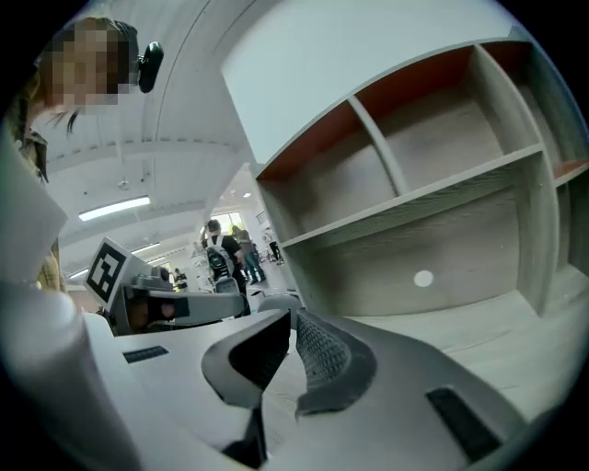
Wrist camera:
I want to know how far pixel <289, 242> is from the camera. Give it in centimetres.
Estimated at 35 cm.

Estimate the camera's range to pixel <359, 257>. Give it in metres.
Close to 0.38 m.

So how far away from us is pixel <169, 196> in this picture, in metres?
That's 2.18 m.

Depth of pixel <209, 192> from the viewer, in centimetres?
It's roughly 283 cm from the lens.

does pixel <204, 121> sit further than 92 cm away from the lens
yes

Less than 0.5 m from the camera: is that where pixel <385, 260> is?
yes

